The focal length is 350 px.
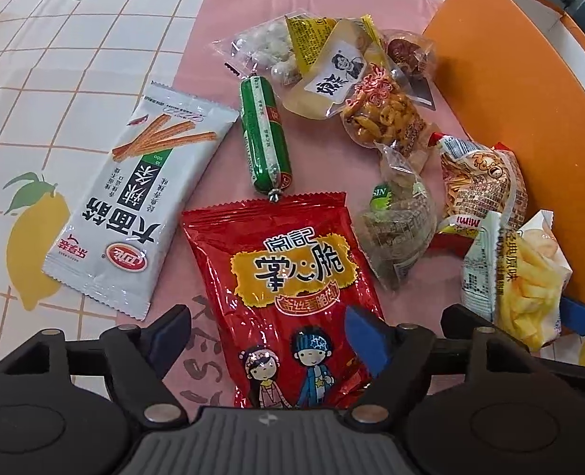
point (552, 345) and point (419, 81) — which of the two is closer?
point (552, 345)

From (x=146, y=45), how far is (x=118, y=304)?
0.195 m

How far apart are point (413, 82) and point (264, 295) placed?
9.27 inches

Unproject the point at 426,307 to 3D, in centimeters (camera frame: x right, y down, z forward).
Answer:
(8.4, 4.4, 20.5)

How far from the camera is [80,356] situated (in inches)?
3.16

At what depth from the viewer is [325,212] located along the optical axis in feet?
0.607

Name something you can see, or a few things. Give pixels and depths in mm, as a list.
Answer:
- white noodle-stick packet (144, 204): 174 mm
- face label (333, 77): 225 mm
- red snack bag (285, 271): 166 mm
- green sausage (265, 138): 194 mm
- bench (30, 53): 198 mm

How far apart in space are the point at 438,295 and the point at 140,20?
0.309 m

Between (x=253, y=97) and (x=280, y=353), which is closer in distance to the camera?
(x=280, y=353)

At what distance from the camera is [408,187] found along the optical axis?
0.183m

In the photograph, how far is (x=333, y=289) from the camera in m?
0.167

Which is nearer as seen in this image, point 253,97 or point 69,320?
point 69,320

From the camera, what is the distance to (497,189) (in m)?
0.188

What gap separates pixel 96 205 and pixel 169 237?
0.045 meters

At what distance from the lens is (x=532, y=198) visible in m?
0.228

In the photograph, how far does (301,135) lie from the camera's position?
22.5 cm

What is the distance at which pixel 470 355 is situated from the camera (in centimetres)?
8.2

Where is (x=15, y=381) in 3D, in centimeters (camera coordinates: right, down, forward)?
(-6.0, 3.3, 5.5)
